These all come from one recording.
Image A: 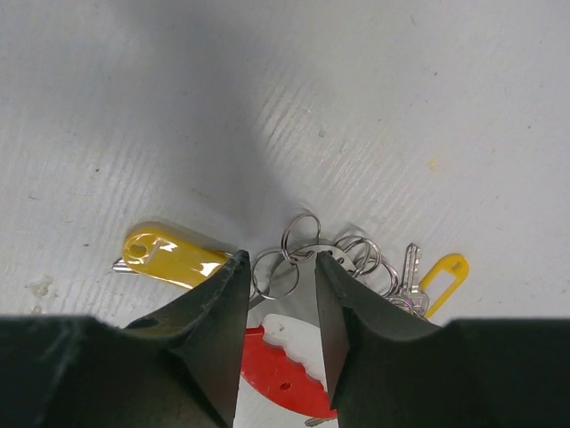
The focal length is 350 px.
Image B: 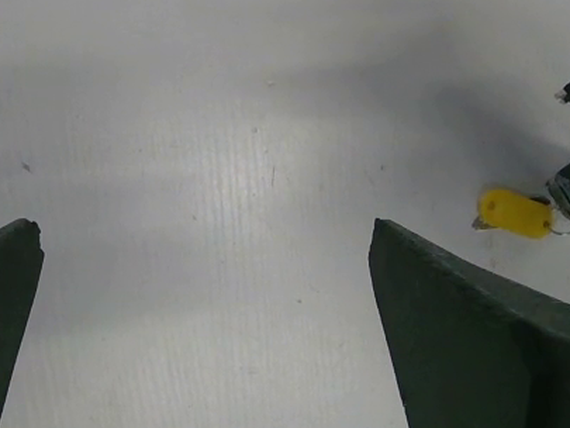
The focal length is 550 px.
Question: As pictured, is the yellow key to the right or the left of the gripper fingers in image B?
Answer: right

